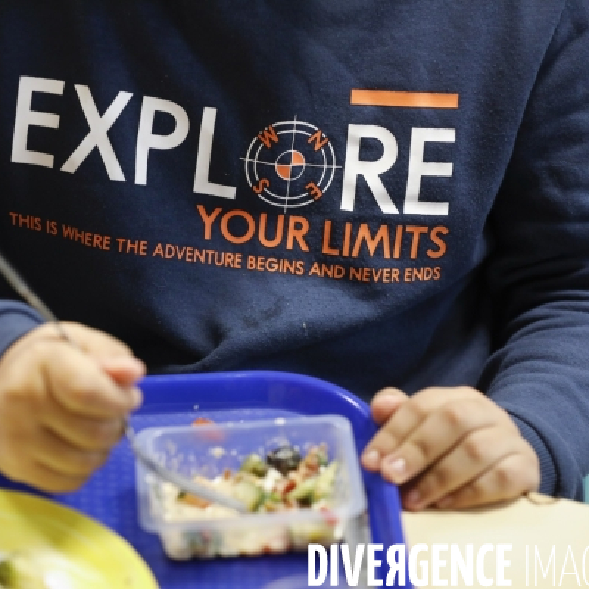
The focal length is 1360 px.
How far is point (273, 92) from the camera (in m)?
0.789
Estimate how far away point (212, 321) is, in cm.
81.3
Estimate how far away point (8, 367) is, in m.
0.641
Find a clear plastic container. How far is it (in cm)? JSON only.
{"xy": [230, 454], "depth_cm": 71.0}
